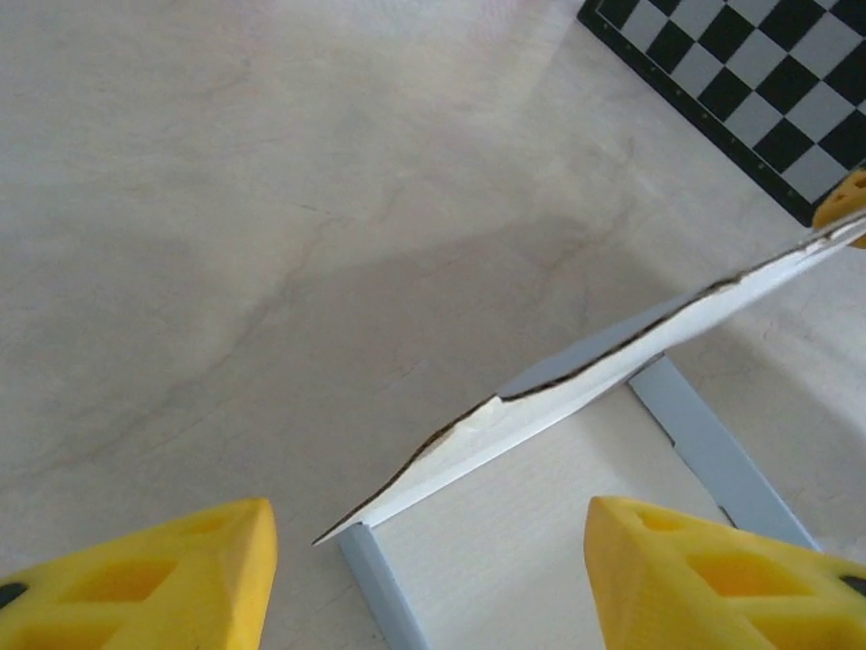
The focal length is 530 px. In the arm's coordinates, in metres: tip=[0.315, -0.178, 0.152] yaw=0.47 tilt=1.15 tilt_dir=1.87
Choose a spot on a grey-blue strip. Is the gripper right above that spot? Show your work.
Grey-blue strip: at (708, 447)
Spot straight below the gripper: (299, 637)
Error right in the image ≈ 0.212 m
Error up in the image ≈ 0.099 m
Image right, in the arm's axes = (cos(yaw), sin(yaw)) = (cos(0.47), sin(0.47)) = (0.892, 0.453)
Image up, in the arm's axes = (-sin(yaw), cos(yaw)) = (-0.453, 0.892)
Move = error right × image right + error up × image up = 0.212 × (0.892, 0.453) + 0.099 × (-0.453, 0.892) = (0.144, 0.184) m
New position = tip + move = (0.315, -0.178) + (0.144, 0.184) = (0.459, 0.006) m
Distance to move = √(0.144² + 0.184²) = 0.234 m
Lined up (within 0.02 m)? 0.234 ≥ 0.02, so no
